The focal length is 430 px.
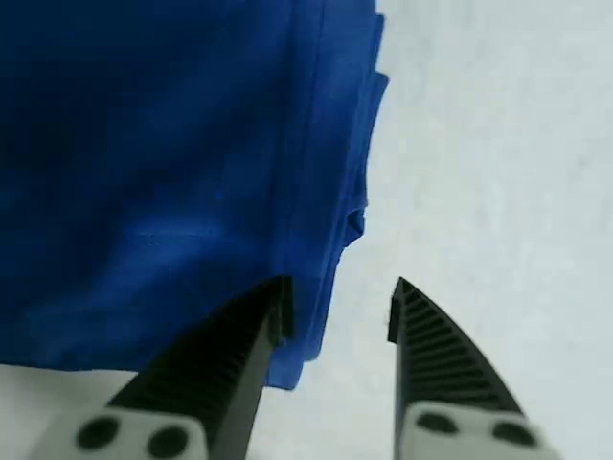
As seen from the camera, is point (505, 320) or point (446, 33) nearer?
point (446, 33)

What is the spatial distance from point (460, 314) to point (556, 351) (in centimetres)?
4.8

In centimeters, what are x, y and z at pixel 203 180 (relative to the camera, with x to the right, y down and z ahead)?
(-3.3, -1.4, 14.6)

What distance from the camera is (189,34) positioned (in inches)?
4.88

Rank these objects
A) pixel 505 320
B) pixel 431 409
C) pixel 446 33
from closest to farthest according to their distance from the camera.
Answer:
pixel 431 409, pixel 446 33, pixel 505 320

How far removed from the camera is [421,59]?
132 millimetres

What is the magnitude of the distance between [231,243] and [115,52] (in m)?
0.069

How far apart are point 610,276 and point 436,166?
85 millimetres

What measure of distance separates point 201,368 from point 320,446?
0.170m

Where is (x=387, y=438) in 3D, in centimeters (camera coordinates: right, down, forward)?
(4.5, 11.2, 22.7)

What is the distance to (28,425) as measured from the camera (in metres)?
0.241

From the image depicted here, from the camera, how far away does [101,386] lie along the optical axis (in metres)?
0.220

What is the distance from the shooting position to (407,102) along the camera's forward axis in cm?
13.9

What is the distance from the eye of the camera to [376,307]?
0.183 meters

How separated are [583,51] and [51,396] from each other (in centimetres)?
27.4

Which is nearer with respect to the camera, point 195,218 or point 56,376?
point 195,218

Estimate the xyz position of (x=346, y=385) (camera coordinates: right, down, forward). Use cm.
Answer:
(2.2, 7.8, 20.8)

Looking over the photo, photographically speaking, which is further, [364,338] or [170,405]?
[364,338]

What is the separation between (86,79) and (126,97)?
0.012 m

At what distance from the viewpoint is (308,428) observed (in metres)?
0.227

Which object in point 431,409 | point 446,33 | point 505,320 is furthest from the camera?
point 505,320

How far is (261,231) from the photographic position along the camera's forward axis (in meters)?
0.152

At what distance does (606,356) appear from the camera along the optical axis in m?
0.189
